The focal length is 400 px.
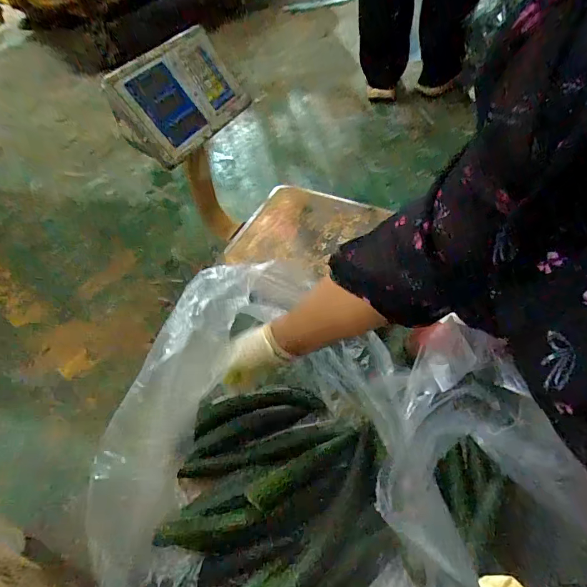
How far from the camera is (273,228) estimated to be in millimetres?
838

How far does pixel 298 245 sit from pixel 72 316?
20.12 inches

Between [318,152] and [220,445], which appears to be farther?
[318,152]

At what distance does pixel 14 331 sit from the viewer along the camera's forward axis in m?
0.850

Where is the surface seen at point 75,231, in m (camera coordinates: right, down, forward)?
(-0.516, -0.147, 0.941)

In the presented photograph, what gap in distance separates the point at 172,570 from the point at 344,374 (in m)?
0.331

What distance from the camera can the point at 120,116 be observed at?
61.2cm

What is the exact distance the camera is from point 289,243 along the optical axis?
80.7cm

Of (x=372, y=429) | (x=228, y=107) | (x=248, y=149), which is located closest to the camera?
(x=372, y=429)

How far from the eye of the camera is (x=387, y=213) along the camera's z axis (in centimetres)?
79.5

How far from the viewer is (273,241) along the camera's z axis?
0.820 m

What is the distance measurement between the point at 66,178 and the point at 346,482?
1082mm

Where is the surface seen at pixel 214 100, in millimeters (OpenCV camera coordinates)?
(-138, -338, 698)

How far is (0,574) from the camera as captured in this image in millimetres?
431

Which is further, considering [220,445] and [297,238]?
[297,238]

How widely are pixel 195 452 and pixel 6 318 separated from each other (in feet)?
1.850

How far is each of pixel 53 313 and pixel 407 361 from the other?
0.765 meters

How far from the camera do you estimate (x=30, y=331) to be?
0.851 m

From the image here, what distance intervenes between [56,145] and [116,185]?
0.898 feet

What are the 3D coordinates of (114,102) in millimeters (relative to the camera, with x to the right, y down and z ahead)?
(-264, -281, 585)

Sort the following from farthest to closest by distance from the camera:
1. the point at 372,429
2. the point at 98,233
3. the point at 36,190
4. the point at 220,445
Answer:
the point at 36,190 → the point at 98,233 → the point at 220,445 → the point at 372,429

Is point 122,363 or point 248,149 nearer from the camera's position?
point 122,363

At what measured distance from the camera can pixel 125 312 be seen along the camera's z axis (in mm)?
878
